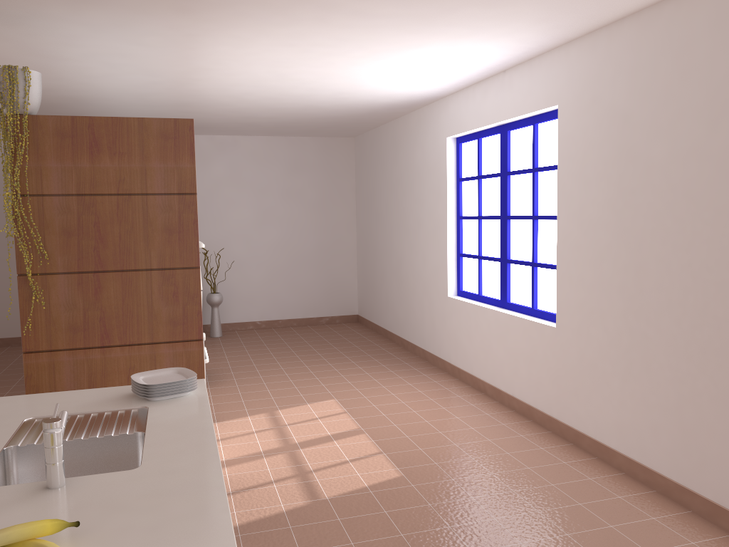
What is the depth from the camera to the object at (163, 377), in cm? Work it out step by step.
Edges: (132, 380), (194, 371)
Actual size across the view ≈ 24.0 cm
Size in the image = sqrt((194 - 132)^2 + (380 - 371)^2) = 63 px
Focal length ≈ 630 px
Distance from the camera = focal length * actual size / size in the image = 630 * 24.0 / 63 = 240.0 cm
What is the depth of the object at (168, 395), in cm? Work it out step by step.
Edges: (132, 390), (195, 389)
Actual size across the view ≈ 24.5 cm
Size in the image = sqrt((195 - 132)^2 + (390 - 389)^2) = 63 px
Distance from the camera = focal length * actual size / size in the image = 630 * 24.5 / 63 = 245.0 cm
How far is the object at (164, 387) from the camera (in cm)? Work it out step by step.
Edges: (132, 389), (197, 387)
Actual size across the view ≈ 25.1 cm
Size in the image = sqrt((197 - 132)^2 + (389 - 387)^2) = 65 px
Distance from the camera = focal length * actual size / size in the image = 630 * 25.1 / 65 = 243.3 cm
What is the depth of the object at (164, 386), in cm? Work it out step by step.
Edges: (132, 389), (197, 386)
Actual size across the view ≈ 25.1 cm
Size in the image = sqrt((197 - 132)^2 + (389 - 386)^2) = 65 px
Distance from the camera = focal length * actual size / size in the image = 630 * 25.1 / 65 = 243.3 cm
